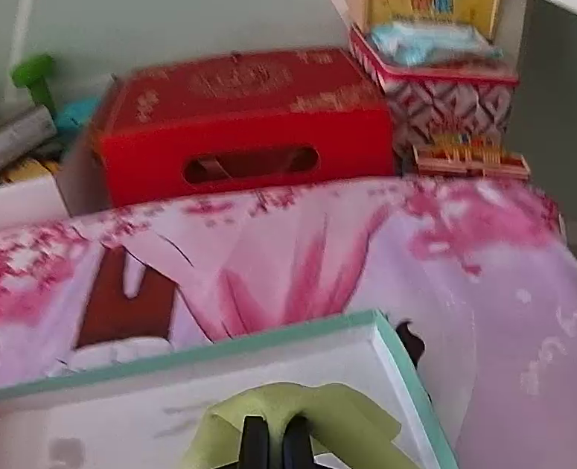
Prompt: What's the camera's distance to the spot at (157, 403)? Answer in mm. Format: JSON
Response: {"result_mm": 269}

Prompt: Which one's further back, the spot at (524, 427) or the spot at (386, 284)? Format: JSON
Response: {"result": "spot at (386, 284)"}

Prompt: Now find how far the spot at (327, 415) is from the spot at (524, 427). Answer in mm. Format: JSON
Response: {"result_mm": 193}

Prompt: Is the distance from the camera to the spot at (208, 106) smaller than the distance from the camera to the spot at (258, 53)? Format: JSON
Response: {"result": true}

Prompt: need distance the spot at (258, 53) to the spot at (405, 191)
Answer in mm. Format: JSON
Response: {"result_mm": 372}

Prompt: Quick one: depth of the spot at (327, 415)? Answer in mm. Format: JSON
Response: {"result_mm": 120}

